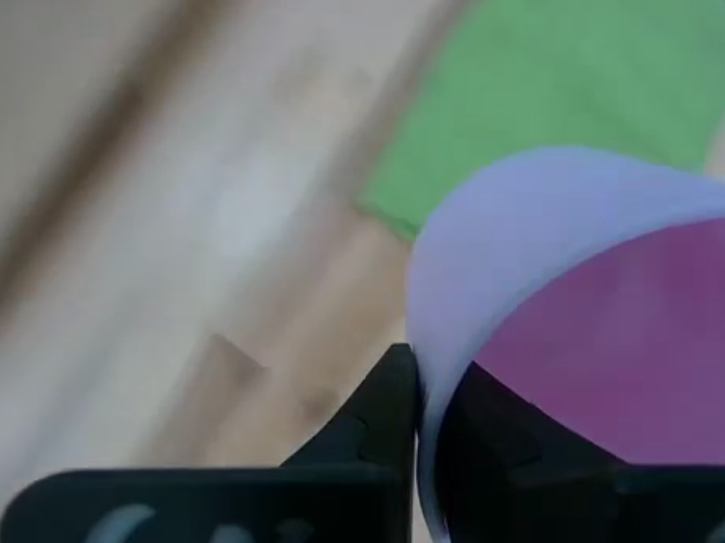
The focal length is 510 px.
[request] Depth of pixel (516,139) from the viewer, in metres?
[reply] 0.269
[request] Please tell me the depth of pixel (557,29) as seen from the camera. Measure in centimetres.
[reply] 26.7
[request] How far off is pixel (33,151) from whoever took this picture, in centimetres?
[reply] 23.1
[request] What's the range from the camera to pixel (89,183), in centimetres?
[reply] 27.7
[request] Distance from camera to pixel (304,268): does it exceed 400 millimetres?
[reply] no
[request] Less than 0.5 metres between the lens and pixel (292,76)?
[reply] yes
